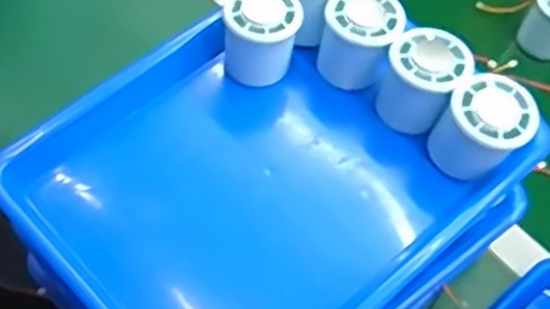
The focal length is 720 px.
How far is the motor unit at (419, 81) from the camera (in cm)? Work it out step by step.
Edge pixels: (454, 35), (386, 125)
Real size ≈ 8.3 cm
Apparent size = √((454 - 386)² + (125 - 35)²) = 113 px
Depth = focal length × real size / apparent size = 720 × 8.3 / 113 = 52.9 cm
